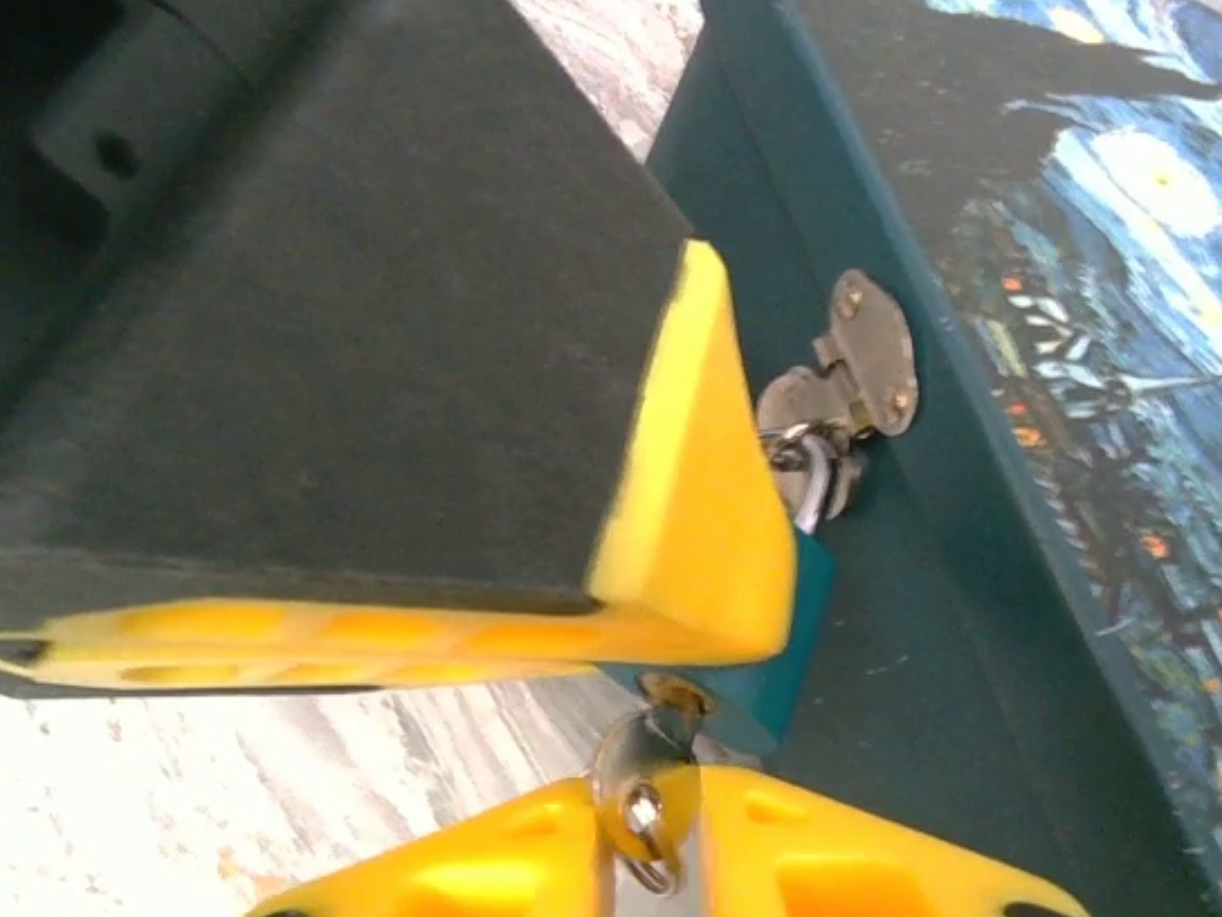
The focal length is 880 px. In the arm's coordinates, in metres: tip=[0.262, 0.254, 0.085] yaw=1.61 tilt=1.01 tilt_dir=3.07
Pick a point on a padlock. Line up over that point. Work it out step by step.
Padlock: pixel (704, 688)
Spot straight below the gripper: (656, 813)
Error right in the image ≈ 0.003 m
Error up in the image ≈ 0.012 m
Image right, in the arm's axes = (cos(yaw), sin(yaw)) = (cos(1.61), sin(1.61)) = (-0.039, 0.999)
Image up, in the arm's axes = (-sin(yaw), cos(yaw)) = (-0.999, -0.039)
Move = error right * image right + error up * image up = 0.003 * (-0.039, 0.999) + 0.012 * (-0.999, -0.039) = (-0.012, 0.003) m
Target = tip + move = (0.262, 0.254) + (-0.012, 0.003) = (0.250, 0.257) m
Length of the move = sqrt((-0.012)^2 + 0.003^2) = 0.012 m
Lined up already (within 0.02 m)? 0.012 < 0.02, so yes
